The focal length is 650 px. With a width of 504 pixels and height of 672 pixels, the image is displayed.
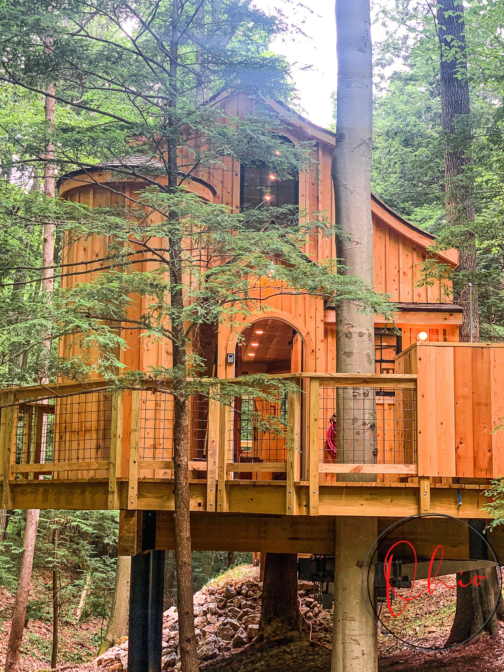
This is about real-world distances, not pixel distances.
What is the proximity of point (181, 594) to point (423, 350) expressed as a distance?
342 cm

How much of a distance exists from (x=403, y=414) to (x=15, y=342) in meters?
4.10

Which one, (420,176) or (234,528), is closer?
(234,528)

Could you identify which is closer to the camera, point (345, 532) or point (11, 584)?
point (345, 532)

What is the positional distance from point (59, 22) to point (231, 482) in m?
5.19

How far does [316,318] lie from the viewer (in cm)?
1011

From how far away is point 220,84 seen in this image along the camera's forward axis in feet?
29.3

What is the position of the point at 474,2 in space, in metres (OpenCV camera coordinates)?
(3.61, -5.40, 10.59)

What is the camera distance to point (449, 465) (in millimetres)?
6445

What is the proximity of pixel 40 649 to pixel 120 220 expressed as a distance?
13.4 m

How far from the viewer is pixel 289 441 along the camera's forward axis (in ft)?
21.2

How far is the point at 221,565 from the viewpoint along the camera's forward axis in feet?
76.4

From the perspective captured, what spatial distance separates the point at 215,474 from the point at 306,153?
15.1 feet

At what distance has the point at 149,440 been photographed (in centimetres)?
830

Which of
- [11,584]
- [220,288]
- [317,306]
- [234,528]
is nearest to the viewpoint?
[220,288]

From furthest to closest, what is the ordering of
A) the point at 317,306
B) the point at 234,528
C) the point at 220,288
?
the point at 317,306, the point at 234,528, the point at 220,288

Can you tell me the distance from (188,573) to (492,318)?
912cm

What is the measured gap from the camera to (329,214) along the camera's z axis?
1086 centimetres

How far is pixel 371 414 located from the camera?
741cm

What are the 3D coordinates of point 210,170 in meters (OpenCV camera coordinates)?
(-0.68, -2.68, 10.59)

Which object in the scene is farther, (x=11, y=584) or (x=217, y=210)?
(x=11, y=584)

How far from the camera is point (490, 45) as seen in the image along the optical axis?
939cm

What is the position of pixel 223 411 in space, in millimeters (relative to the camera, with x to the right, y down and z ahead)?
(-310, 817, 7051)
